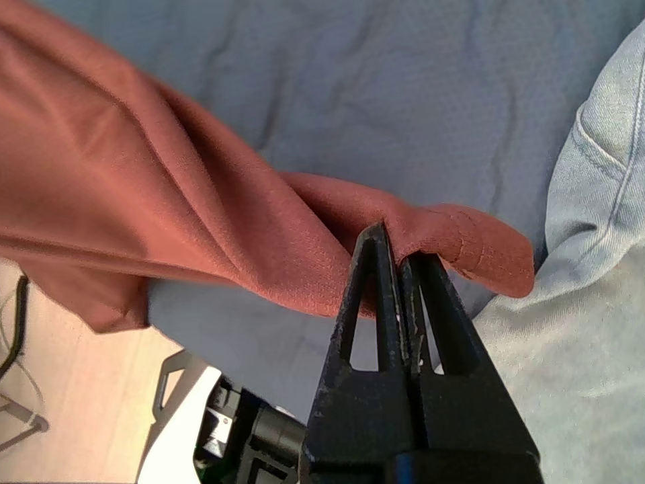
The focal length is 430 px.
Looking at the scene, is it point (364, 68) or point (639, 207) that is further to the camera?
point (364, 68)

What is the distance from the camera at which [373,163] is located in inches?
13.69

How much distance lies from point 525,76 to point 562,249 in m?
0.123

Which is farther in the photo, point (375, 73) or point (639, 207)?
point (375, 73)

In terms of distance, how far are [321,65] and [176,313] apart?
10.24 inches

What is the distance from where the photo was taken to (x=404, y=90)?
1.071 feet

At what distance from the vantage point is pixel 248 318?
0.385 meters

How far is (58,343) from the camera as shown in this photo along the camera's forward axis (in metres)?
1.366

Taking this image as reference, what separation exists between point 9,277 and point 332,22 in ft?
4.710

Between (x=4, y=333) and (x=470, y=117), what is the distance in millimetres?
1616

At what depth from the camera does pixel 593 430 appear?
28.9cm

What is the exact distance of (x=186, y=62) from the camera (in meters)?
0.403

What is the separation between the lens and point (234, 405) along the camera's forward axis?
91.4cm

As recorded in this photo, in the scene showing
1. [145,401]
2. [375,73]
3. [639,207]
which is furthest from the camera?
[145,401]

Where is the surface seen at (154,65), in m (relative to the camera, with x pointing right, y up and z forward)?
(-0.157, 0.165, 0.416)

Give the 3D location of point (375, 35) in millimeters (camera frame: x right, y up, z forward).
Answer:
(41, 158, 329)

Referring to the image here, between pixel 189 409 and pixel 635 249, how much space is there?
0.868m

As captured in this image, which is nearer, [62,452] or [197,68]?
[197,68]

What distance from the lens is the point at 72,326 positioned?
134.1 cm

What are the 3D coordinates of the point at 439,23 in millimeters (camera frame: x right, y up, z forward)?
(85, 158, 306)

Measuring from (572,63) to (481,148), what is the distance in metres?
0.080

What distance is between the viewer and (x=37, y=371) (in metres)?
1.411

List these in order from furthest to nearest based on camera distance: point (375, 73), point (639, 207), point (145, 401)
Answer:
1. point (145, 401)
2. point (375, 73)
3. point (639, 207)
